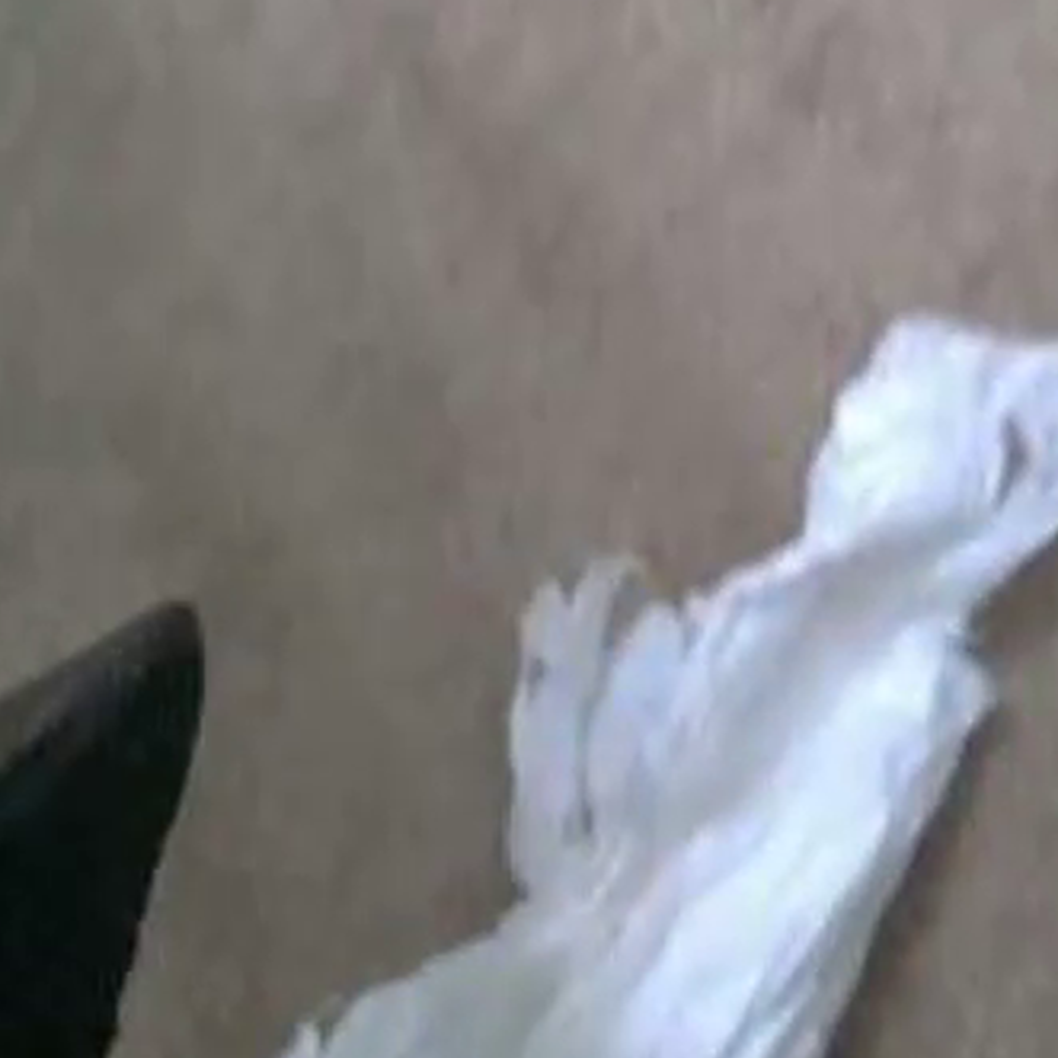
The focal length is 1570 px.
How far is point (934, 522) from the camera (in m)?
0.176
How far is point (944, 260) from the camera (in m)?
0.205
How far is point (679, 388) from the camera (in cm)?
20.0
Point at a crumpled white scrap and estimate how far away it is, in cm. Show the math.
Location: (679, 928)
Endpoints: (509, 767), (865, 963)
Size in the image = sqrt((865 - 509)^2 + (963 - 767)^2) = 406 px
Physical size ≈ 4.3 cm
Depth = focal length * physical size / size in the image = 1570 * 4.3 / 406 = 16.6 cm
